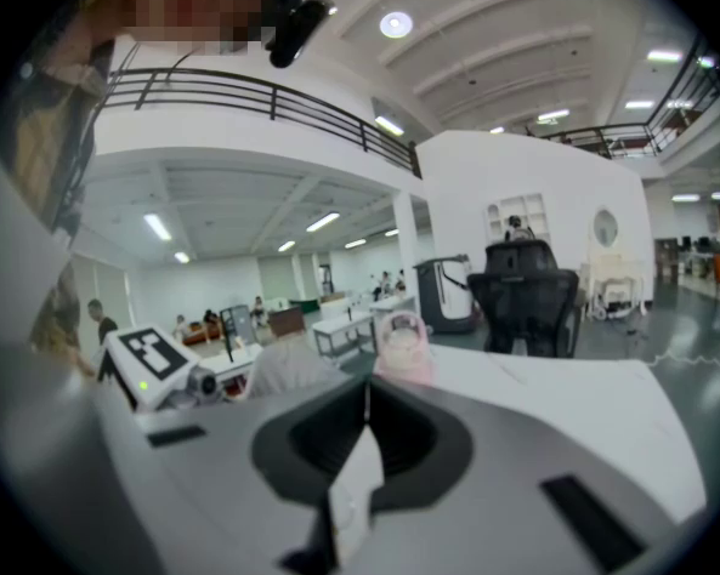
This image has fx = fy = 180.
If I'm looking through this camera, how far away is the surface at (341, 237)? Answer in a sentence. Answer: The distance between the camera and the surface at (341, 237) comes out to 5.83 metres.
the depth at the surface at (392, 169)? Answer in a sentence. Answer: Seen from the camera, the surface at (392, 169) lies at a depth of 2.75 metres.
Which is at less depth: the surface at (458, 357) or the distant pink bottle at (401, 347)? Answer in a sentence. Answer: Of the distant pink bottle at (401, 347) and the surface at (458, 357), the one nearer the lens is the distant pink bottle at (401, 347).
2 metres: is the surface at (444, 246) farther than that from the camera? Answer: yes
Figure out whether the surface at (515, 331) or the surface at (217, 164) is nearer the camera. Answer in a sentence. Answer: Looking at the surface at (217, 164) and the surface at (515, 331), what sits nearer the lens is the surface at (515, 331).
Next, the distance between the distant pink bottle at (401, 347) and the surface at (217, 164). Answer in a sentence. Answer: The distance from the distant pink bottle at (401, 347) to the surface at (217, 164) is 2.70 metres.
